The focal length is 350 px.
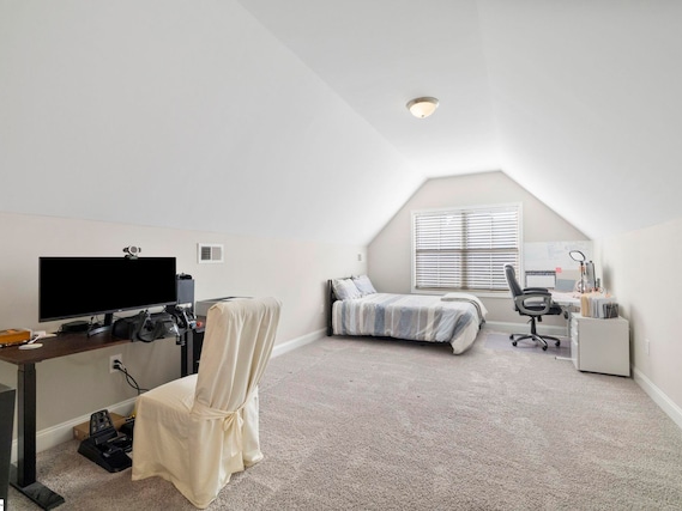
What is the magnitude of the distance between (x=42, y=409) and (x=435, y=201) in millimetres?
5602

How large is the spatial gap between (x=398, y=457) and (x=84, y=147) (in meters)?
2.66

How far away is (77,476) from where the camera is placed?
77.2 inches

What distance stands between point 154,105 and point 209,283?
1.72m

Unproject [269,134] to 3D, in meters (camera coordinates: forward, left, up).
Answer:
(2.86, 0.59, 0.99)

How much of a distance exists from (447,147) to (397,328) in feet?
8.22

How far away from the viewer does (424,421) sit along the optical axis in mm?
2527

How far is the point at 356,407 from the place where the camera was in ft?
9.15

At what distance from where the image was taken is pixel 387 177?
4.97 m

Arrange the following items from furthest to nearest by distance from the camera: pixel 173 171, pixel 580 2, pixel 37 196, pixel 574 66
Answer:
pixel 173 171 → pixel 37 196 → pixel 574 66 → pixel 580 2

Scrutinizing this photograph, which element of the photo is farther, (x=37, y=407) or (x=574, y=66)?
(x=37, y=407)

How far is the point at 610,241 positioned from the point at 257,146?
4.14 meters

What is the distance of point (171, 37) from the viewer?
1944 millimetres

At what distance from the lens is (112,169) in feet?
7.65

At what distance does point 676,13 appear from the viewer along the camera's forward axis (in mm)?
1164

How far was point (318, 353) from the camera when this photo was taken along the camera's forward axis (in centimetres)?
435

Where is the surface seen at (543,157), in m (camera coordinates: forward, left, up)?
(3.47, -2.08, 1.01)

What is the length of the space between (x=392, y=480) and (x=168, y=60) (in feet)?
8.76

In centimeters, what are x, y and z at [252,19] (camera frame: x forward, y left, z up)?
(210, 53, 142)

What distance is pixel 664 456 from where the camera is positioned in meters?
2.01

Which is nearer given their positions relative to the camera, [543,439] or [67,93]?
[67,93]

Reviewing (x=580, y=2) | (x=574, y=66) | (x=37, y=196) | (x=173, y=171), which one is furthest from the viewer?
(x=173, y=171)
